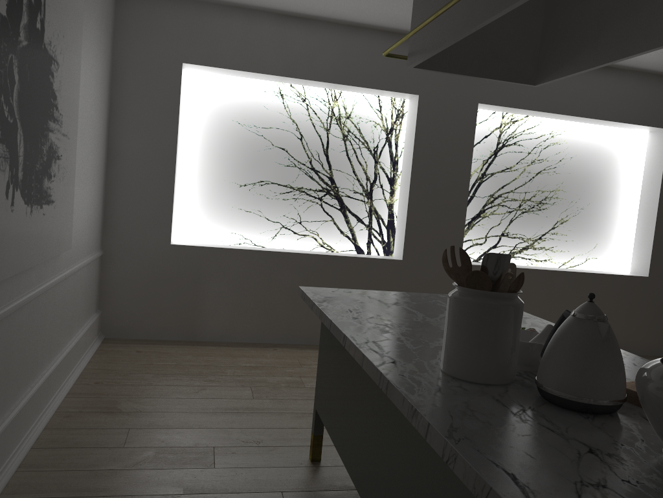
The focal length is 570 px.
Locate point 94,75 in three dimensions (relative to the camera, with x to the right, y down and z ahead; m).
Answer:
(-1.36, -1.00, 3.30)

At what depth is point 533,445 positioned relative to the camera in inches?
38.1

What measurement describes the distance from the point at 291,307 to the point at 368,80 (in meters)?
1.79

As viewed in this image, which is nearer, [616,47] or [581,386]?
[581,386]

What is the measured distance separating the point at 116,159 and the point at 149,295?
0.97 m

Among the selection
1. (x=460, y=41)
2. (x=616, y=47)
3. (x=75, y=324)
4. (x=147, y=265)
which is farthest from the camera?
(x=147, y=265)

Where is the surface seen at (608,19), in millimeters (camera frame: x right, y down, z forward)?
(663, -549, 1372)

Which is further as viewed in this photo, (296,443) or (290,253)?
(290,253)

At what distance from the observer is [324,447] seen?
2.57 metres

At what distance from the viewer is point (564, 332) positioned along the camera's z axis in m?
1.19

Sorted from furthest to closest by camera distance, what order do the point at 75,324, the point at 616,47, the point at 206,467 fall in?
the point at 75,324 > the point at 206,467 > the point at 616,47

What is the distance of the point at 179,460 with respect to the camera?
2325 millimetres

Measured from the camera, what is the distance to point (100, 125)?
358cm

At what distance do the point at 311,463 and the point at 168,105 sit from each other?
2.67 m

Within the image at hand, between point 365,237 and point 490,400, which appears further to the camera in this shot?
point 365,237

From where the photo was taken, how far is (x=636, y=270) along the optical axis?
16.7 feet

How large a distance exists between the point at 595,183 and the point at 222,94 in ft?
11.1

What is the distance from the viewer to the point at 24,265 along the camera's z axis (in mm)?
2097

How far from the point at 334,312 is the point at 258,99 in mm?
2951

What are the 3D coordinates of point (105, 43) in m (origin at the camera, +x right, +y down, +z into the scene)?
(-1.40, -1.28, 3.56)

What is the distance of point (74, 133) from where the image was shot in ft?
8.96

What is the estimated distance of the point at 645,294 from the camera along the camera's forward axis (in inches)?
196

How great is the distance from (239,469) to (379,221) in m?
2.86
